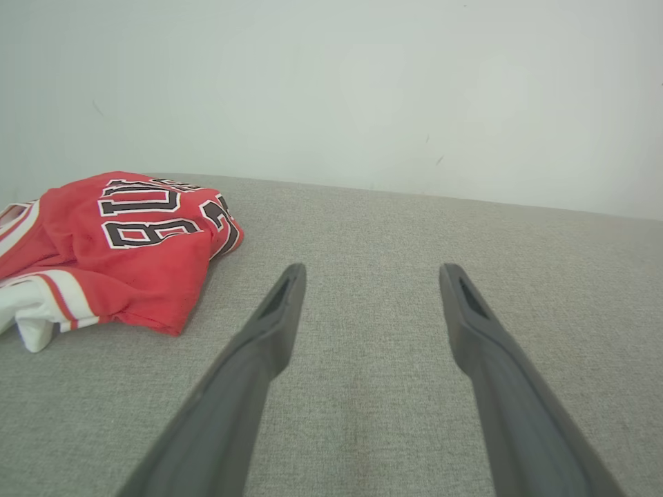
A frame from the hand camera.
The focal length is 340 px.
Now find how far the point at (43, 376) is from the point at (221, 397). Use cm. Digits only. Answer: 20.1
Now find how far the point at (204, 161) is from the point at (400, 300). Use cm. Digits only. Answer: 47.9
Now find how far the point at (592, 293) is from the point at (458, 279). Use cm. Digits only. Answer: 27.4
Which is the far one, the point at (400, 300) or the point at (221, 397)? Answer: point at (400, 300)
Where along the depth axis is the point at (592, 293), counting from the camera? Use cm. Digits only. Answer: 28.0
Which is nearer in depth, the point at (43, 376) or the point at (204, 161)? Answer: point at (43, 376)
